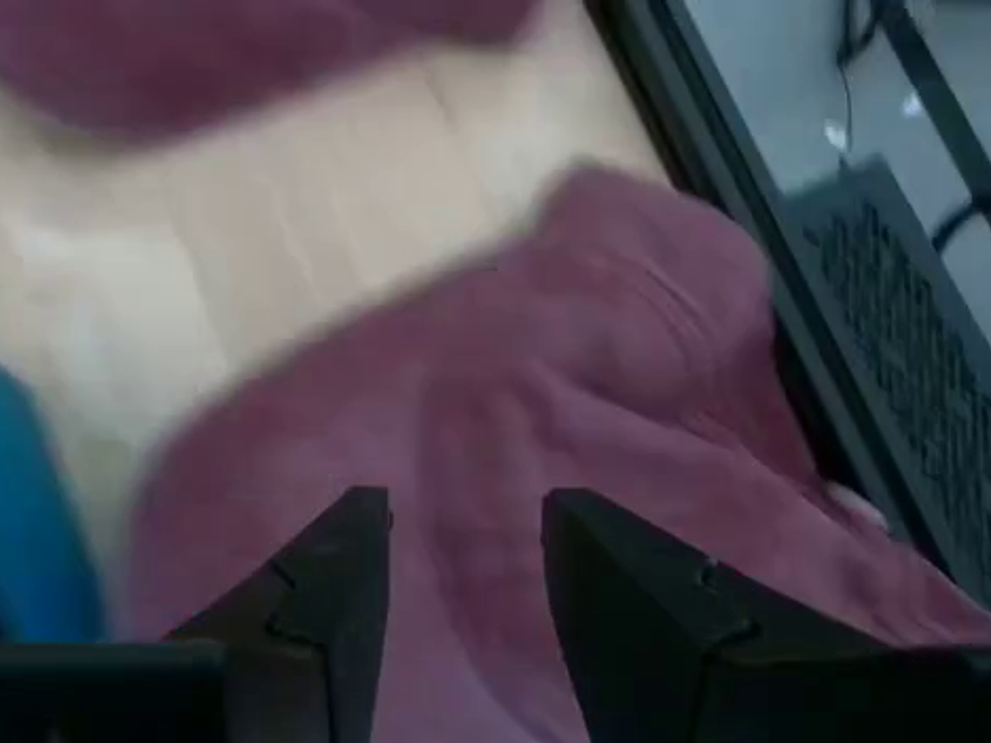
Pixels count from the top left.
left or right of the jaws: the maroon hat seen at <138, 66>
left

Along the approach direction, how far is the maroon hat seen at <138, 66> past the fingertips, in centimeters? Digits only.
12.0

